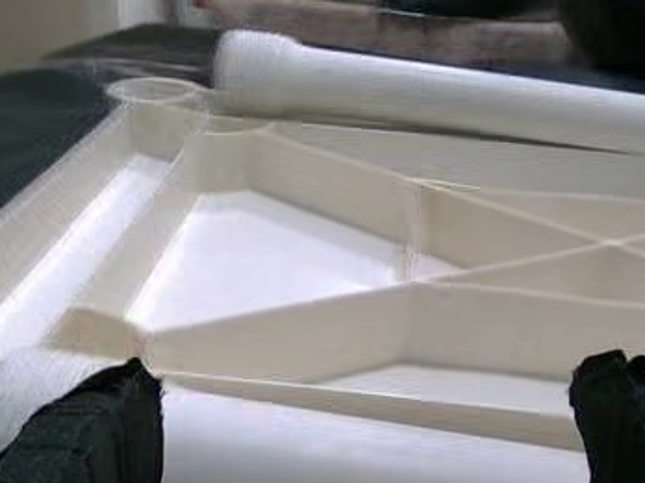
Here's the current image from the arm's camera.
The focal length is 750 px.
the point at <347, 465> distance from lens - 0.17 m.
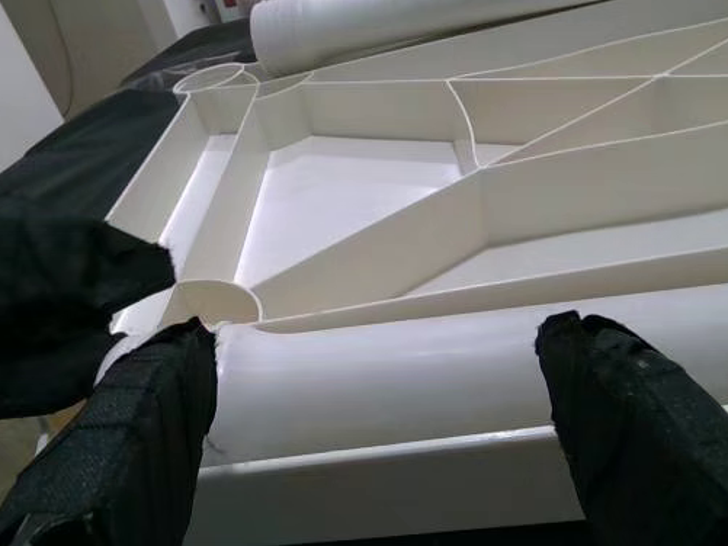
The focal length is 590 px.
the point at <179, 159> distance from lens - 0.36 m.
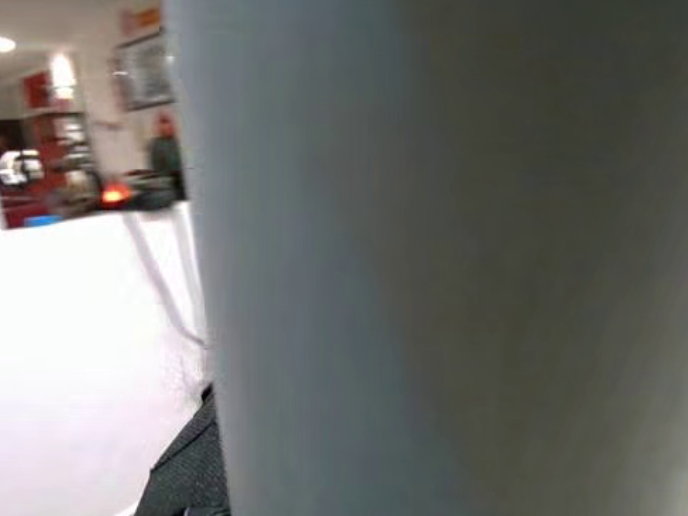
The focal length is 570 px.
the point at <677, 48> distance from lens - 0.04 m.
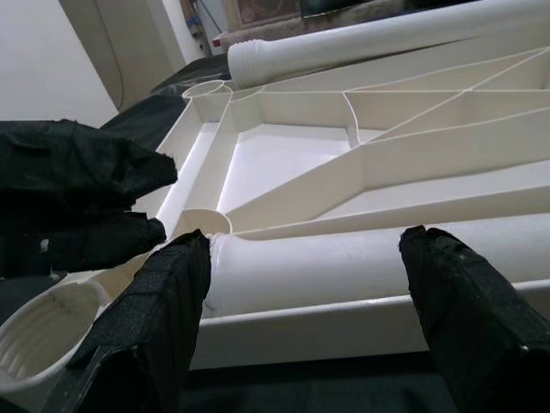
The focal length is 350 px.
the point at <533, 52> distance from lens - 0.29 m.
